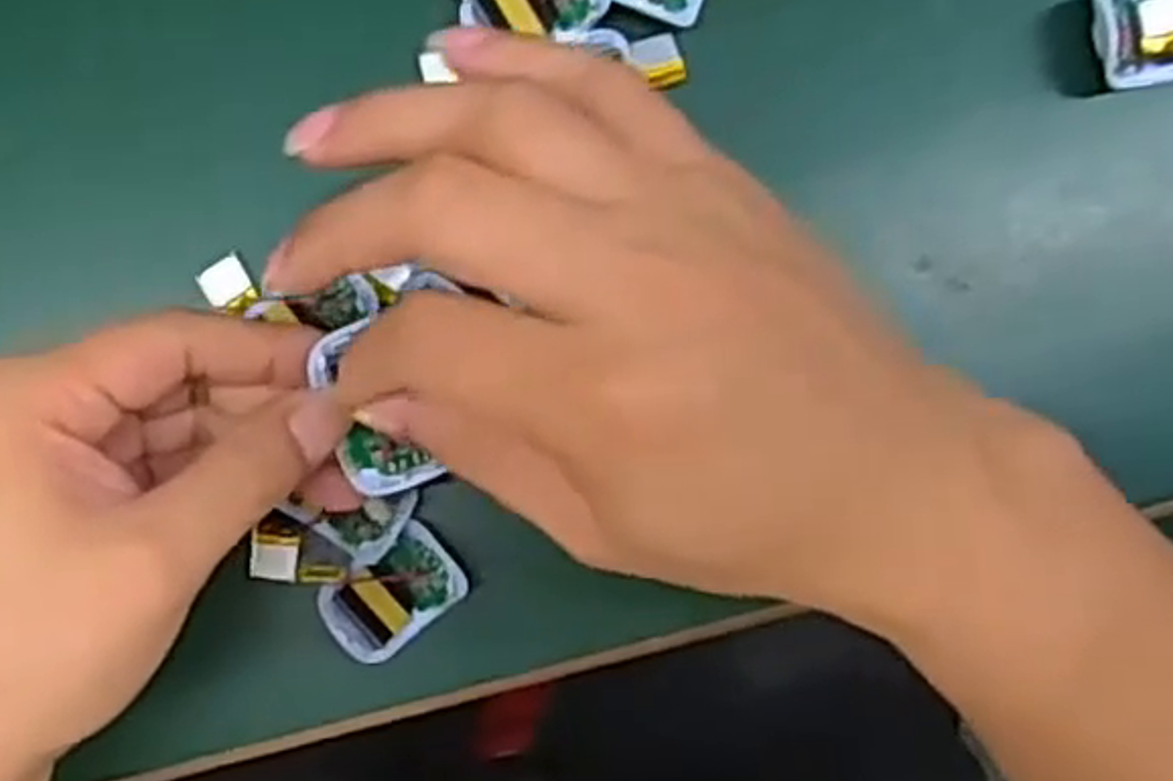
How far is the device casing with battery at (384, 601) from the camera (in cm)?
41.8
